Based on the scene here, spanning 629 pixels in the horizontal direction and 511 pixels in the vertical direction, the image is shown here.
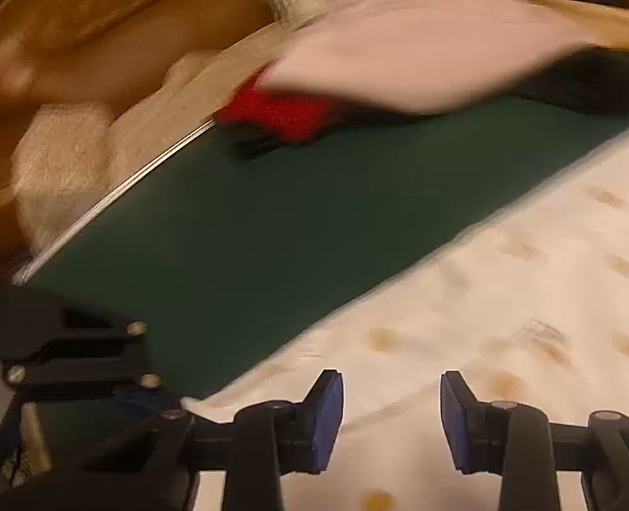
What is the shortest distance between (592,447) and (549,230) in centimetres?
20.5

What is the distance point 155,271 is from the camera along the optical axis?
40.9cm

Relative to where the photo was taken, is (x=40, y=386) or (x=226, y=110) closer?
(x=40, y=386)

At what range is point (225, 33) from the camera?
1.365 m

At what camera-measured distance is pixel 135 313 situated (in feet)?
1.238

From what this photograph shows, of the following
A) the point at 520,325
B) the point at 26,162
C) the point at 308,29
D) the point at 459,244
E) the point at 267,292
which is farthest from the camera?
the point at 26,162

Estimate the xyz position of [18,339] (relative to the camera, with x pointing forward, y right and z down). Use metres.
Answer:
(0.186, -0.139, 0.035)

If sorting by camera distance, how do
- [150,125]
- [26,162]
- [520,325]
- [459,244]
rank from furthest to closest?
[150,125] > [26,162] > [459,244] > [520,325]

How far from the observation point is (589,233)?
24.8 centimetres

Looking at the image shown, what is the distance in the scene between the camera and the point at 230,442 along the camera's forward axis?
0.085m

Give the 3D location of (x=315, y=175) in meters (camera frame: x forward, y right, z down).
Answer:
(0.418, 0.000, -0.071)

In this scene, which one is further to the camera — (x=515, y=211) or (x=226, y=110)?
(x=226, y=110)

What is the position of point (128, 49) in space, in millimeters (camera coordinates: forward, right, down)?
(1287, -592, -630)

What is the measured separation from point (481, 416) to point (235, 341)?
0.757ft

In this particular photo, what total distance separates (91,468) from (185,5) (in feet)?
5.163

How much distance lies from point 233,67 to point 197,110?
0.218 metres

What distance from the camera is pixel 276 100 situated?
18.21 inches

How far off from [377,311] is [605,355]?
119 mm

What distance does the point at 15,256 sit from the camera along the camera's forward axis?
0.814 m

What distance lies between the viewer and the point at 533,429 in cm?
8.3

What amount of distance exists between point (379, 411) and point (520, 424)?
12.2 centimetres

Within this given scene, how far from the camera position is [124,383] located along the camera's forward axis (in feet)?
0.681

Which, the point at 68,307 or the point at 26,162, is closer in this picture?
the point at 68,307
